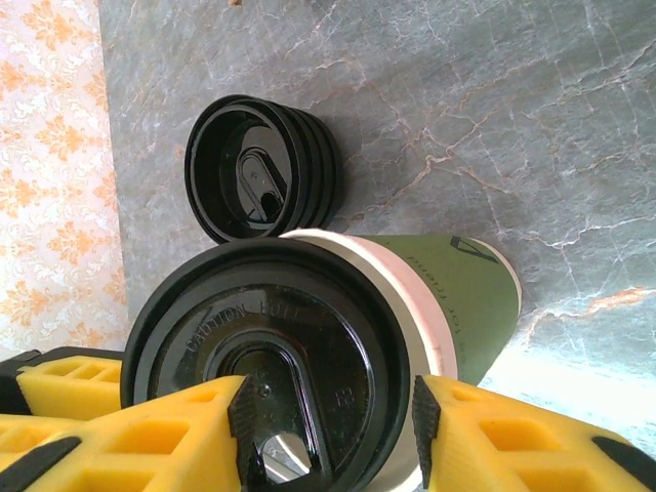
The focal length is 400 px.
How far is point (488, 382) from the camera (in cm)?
20.7
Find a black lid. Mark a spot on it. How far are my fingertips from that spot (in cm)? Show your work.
Where the fingertips would meet: at (333, 393), depth ~ 9.3 cm
Black lid: at (279, 312), depth ~ 10.9 cm
Ahead = object depth - fingertip depth = 10.9 - 9.3 = 1.6 cm
Right of the fingertips ~ -1.5 cm
Down from the fingertips ~ -1.6 cm
Distance = sqrt(ahead**2 + right**2 + down**2) = sqrt(1.6**2 + (-1.5)**2 + (-1.6)**2) = 2.7 cm
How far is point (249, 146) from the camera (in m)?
0.248
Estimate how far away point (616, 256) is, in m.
0.164
